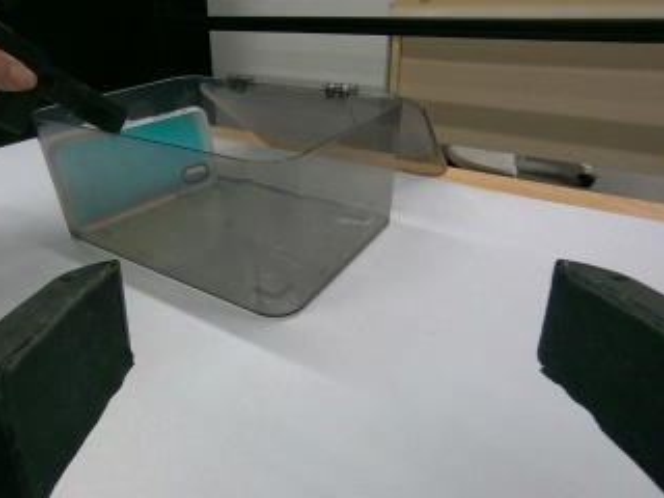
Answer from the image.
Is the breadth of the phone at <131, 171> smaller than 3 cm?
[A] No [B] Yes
A
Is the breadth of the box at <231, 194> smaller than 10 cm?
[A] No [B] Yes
A
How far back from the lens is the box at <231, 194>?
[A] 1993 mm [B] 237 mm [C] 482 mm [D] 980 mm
B
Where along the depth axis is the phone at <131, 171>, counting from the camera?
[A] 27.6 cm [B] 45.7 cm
A
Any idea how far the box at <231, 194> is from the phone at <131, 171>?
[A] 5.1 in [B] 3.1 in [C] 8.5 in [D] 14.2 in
B
